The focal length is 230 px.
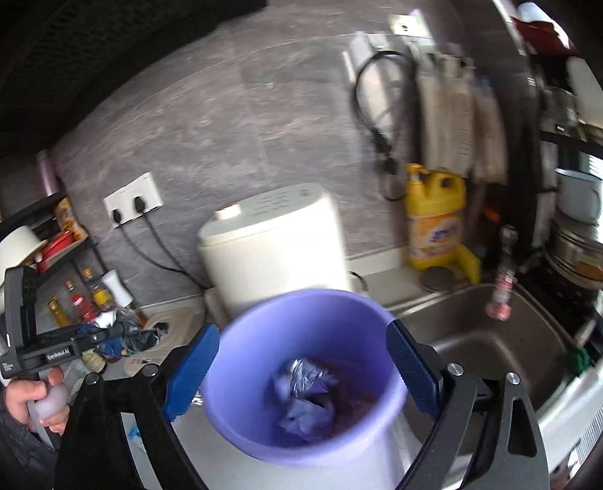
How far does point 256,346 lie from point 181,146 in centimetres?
41.9

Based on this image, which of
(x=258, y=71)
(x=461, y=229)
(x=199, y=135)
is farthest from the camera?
(x=461, y=229)

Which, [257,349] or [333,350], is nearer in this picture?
[257,349]

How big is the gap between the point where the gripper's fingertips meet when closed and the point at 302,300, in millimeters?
144

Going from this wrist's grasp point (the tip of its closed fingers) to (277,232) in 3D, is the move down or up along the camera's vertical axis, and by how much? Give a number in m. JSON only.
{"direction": "up", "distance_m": 0.065}

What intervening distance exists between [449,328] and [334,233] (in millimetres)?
390

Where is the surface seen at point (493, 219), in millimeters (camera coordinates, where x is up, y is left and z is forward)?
(94, -467, 416)

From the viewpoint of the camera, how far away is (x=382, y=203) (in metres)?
0.480

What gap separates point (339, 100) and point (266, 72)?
0.516 feet

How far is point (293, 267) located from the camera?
27.4 centimetres

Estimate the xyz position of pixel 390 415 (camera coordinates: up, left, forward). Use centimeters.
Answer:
(-11.0, -6.2, 12.6)

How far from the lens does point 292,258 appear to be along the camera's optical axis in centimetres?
27.0

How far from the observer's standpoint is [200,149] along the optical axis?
0.408 m

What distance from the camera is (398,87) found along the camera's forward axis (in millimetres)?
356

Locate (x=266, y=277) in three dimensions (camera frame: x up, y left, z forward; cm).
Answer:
(-2.4, 4.3, 27.7)

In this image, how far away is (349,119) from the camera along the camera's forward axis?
0.397 m

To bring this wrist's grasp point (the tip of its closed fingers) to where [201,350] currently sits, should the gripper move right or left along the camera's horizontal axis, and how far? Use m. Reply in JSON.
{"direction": "left", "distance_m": 0.046}

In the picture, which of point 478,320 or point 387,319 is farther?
point 478,320

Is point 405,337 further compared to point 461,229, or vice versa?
point 461,229

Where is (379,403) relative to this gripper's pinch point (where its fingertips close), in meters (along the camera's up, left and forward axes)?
(-0.066, -0.054, 0.005)

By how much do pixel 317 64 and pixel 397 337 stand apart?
486 mm

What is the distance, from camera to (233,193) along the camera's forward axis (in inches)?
18.03

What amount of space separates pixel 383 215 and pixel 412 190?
9.8cm

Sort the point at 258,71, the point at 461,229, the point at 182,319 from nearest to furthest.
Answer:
1. the point at 258,71
2. the point at 461,229
3. the point at 182,319

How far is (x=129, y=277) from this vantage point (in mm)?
534

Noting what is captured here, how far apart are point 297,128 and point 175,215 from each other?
1.071 feet

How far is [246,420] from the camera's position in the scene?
7.82 inches
